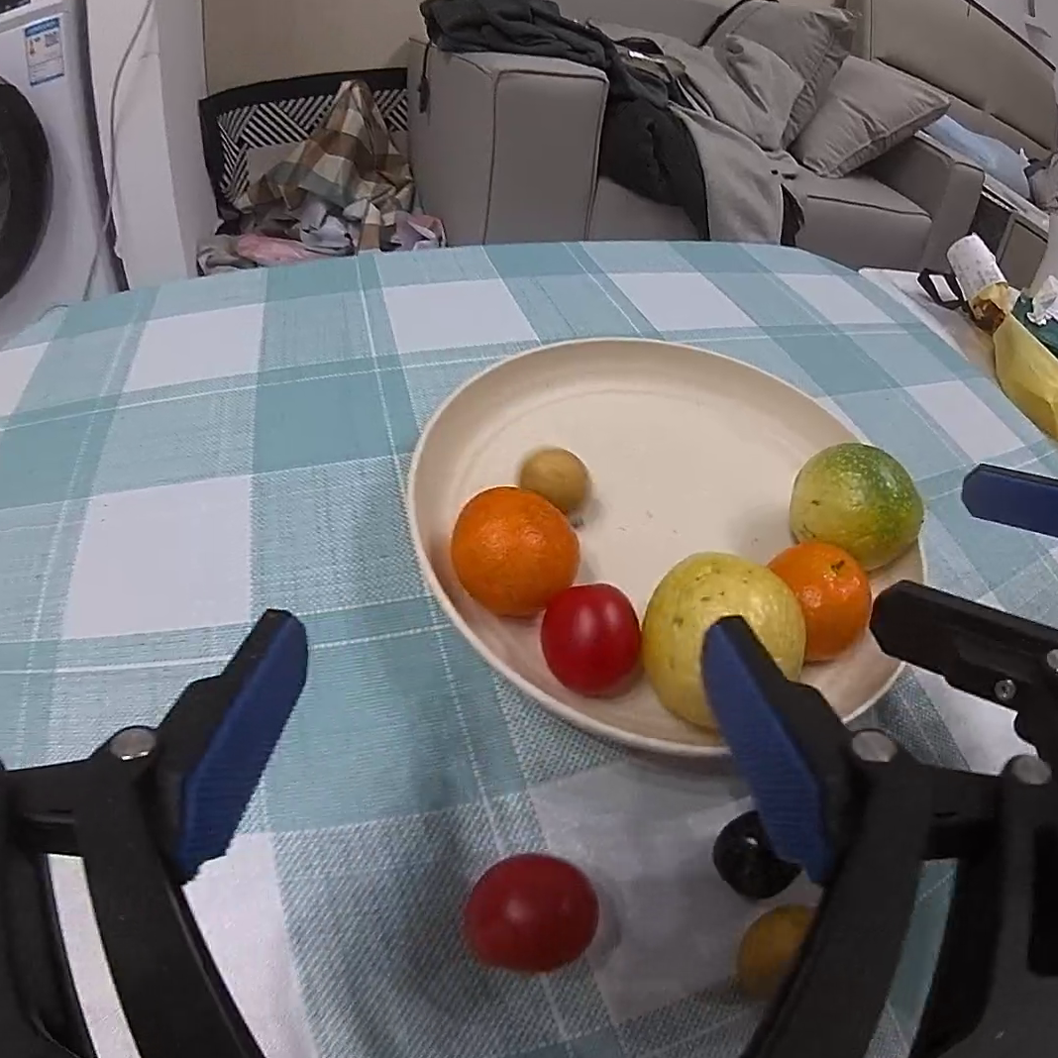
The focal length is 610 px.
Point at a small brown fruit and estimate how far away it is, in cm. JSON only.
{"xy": [555, 476], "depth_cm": 21.3}
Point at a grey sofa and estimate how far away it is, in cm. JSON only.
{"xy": [837, 213], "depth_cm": 105.8}
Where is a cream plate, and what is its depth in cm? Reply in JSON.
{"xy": [678, 399], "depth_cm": 27.7}
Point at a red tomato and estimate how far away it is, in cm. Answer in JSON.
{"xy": [589, 638], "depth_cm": 15.9}
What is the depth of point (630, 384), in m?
0.279
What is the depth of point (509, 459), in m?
0.242
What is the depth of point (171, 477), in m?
0.229
